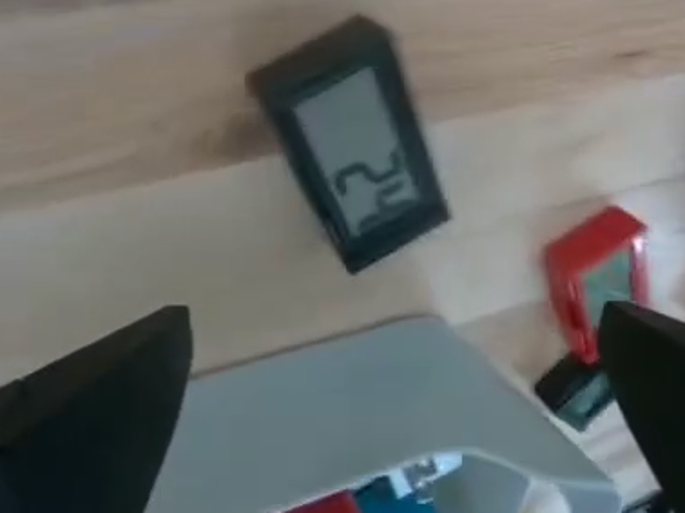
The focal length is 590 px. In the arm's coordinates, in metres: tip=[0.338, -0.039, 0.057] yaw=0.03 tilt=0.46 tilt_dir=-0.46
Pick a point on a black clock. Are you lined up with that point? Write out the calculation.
Black clock: pixel (332, 93)
Where the gripper would land: (293, 184)
Offset right in the image ≈ 0.011 m
Offset up in the image ≈ 0.026 m
Image right, in the arm's axes = (cos(yaw), sin(yaw)) = (cos(0.03), sin(0.03)) = (1.000, 0.030)
Image up, in the arm's axes = (-sin(yaw), cos(yaw)) = (-0.030, 1.000)
Move = offset right × image right + offset up × image up = 0.011 × (1.000, 0.030) + 0.026 × (-0.030, 1.000) = (0.010, 0.026) m
New position = tip + move = (0.338, -0.039) + (0.010, 0.026) = (0.348, -0.013) m
Length of the move = √(0.010² + 0.026²) = 0.028 m
Lined up (within 0.02 m)? 0.028 ≥ 0.02, so no
